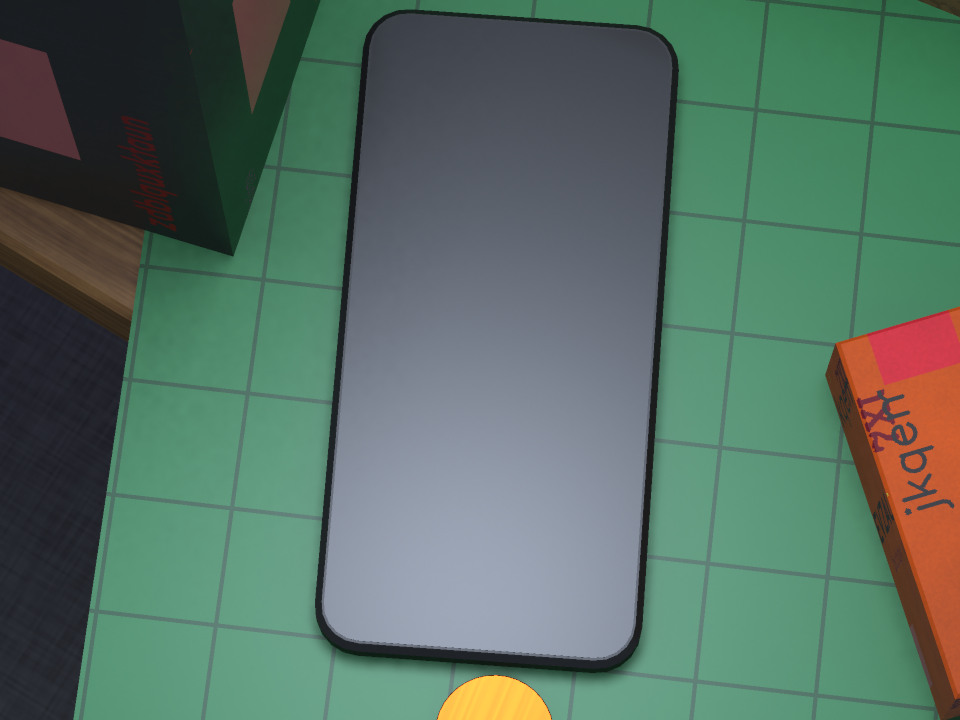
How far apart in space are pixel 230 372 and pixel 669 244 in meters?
0.10

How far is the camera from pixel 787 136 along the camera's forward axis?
0.89 m

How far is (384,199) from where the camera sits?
2.878 feet

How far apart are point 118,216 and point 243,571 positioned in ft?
0.27

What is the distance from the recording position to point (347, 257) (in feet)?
2.87

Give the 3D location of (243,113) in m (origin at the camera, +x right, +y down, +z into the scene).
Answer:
(-0.049, -0.051, 0.836)

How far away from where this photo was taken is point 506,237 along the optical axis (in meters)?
0.88

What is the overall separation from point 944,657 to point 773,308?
9.3cm

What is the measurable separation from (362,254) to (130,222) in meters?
0.05

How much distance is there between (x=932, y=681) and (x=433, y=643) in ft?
0.35

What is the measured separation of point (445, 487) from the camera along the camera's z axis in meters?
0.86

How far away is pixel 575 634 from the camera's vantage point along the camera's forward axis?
2.798ft

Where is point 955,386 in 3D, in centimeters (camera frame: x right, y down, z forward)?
(10.0, 0.6, 84.5)

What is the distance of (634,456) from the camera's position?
863 mm

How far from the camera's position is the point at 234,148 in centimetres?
83.8

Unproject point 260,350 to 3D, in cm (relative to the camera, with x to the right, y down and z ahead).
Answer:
(-4.8, -0.2, 87.7)

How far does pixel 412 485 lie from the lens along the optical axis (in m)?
0.86

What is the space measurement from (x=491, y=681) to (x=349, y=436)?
0.199ft
